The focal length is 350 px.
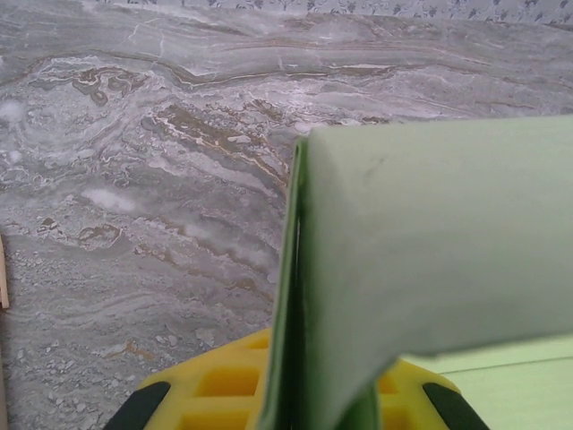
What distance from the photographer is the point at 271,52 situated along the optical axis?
33.4 centimetres

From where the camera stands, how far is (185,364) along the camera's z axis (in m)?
0.070

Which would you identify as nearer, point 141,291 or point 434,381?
point 434,381

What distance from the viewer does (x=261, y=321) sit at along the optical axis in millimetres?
181

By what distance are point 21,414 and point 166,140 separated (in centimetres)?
17.2

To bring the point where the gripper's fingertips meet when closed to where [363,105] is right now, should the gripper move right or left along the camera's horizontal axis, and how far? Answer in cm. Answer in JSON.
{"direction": "right", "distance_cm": 6.2}

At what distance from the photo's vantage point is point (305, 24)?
37.7 centimetres

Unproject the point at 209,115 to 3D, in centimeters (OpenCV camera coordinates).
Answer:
(-6.2, -7.7, 26.9)

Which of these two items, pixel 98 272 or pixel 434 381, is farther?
pixel 98 272

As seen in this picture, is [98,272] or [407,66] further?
[407,66]

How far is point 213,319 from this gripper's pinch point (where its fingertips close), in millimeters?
97

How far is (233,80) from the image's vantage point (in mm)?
300

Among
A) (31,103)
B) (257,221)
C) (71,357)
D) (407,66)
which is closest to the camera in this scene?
(71,357)

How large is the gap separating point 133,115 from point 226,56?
110 millimetres

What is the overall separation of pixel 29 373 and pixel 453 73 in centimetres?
41.4

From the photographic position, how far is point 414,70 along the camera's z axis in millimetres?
354

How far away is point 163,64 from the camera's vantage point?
0.300 metres

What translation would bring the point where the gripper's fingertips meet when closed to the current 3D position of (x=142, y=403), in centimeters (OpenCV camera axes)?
(-2.6, -0.4, -3.6)

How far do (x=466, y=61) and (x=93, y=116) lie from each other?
1.226ft

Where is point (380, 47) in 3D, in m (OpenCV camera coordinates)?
(0.095, -0.180, 0.372)

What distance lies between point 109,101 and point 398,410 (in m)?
0.282

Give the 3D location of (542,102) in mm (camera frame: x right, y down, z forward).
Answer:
(255, -115, 353)

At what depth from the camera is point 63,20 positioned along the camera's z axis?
31.7 cm

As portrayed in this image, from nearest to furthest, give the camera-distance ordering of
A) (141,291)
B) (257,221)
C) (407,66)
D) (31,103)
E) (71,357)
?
(71,357)
(141,291)
(257,221)
(31,103)
(407,66)

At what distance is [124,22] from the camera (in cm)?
32.9

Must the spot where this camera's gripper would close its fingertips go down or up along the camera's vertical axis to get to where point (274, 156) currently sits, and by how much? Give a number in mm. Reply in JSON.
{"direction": "up", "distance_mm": 78}
